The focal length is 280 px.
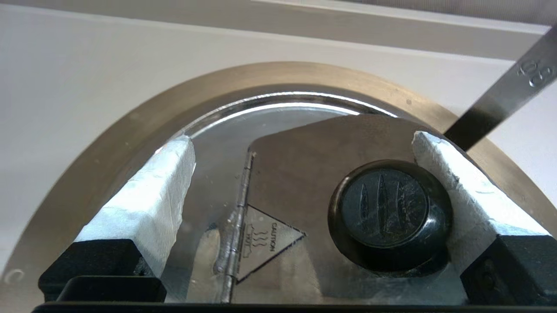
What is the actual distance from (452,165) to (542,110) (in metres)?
0.232

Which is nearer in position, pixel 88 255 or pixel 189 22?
pixel 88 255

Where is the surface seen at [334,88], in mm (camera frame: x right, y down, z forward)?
(44, -57, 224)

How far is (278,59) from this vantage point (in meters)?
0.252

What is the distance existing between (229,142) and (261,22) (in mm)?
135

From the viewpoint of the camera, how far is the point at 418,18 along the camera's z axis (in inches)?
10.01

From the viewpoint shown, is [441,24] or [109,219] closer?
[109,219]

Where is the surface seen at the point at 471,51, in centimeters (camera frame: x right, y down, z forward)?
(18.7, -10.6, 27.1)

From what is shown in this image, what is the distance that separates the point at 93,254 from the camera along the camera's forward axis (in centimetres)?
6.7

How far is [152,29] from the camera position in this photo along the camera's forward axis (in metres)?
0.259

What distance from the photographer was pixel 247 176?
0.589 ft

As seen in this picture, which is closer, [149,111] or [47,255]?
[47,255]

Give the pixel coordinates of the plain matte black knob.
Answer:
(390, 215)

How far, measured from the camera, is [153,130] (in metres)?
0.188

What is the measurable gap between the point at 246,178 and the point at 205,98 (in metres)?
0.073

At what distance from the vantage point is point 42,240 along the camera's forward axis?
14.6 centimetres

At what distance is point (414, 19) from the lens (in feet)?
0.831
